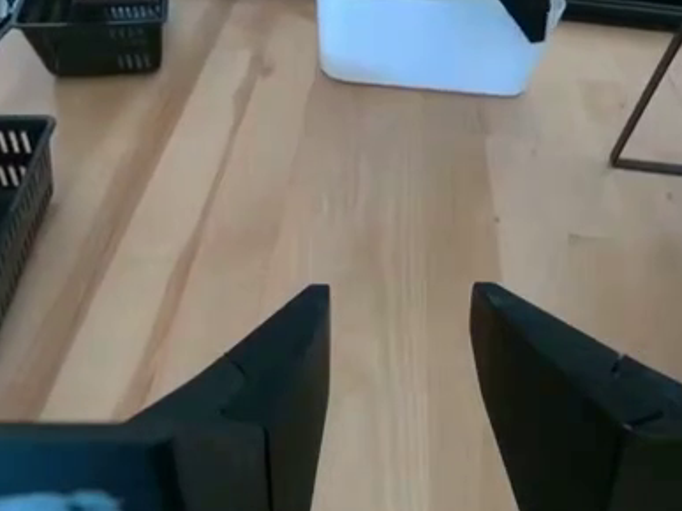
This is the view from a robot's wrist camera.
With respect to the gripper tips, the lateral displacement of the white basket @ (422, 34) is 4.9 centimeters to the right.
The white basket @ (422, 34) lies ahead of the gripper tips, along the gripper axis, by 35.8 centimeters.
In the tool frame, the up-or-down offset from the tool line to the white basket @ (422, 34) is 2.6 centimeters up.
